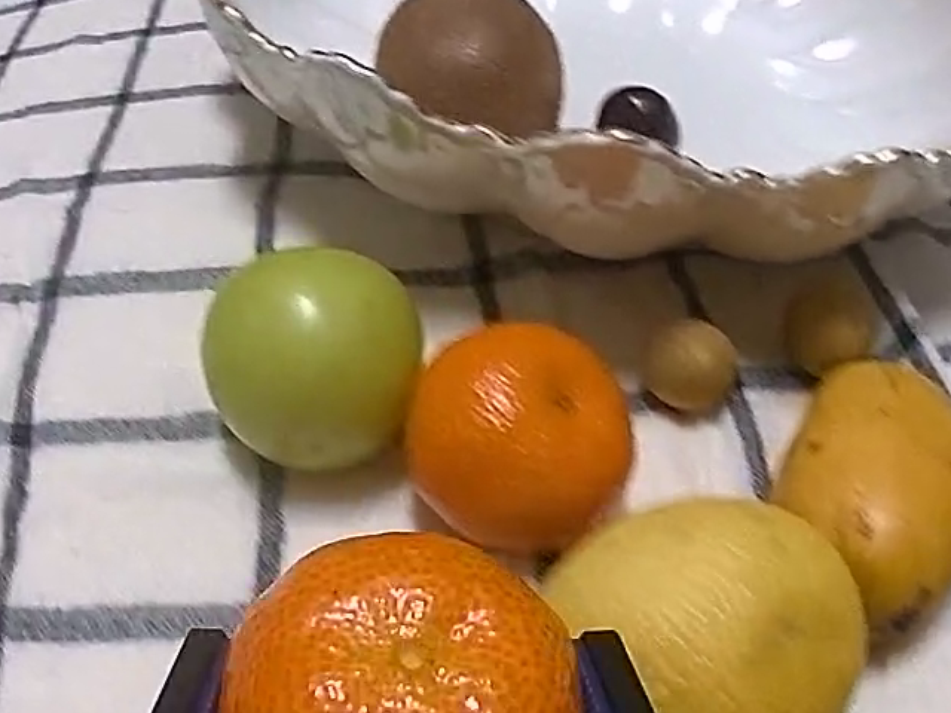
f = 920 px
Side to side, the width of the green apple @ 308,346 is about 5 centimeters.
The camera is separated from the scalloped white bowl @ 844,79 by 30 centimeters.
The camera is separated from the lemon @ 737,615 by 13 centimeters.
